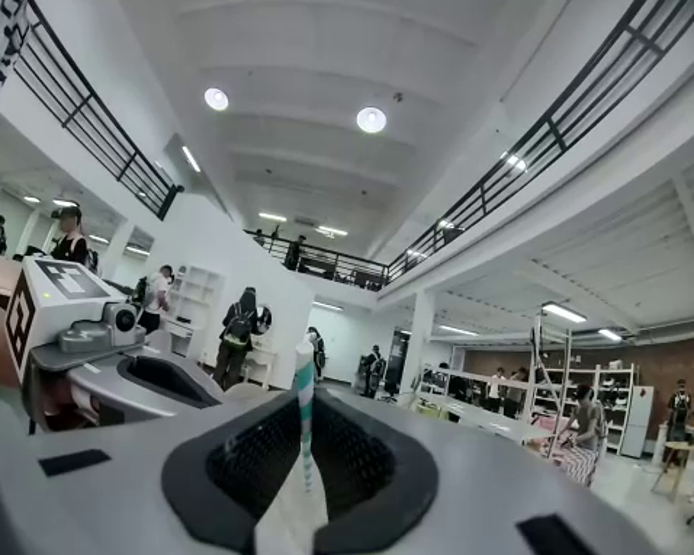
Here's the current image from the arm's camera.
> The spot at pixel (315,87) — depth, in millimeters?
That's 3659 millimeters.
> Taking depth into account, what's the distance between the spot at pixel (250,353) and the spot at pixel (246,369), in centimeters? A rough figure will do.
About 29 centimeters, straight-line.
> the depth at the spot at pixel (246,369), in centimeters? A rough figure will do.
It's 330 centimeters away.
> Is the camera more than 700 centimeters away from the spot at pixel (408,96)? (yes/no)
No
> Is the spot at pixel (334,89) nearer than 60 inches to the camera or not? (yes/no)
No
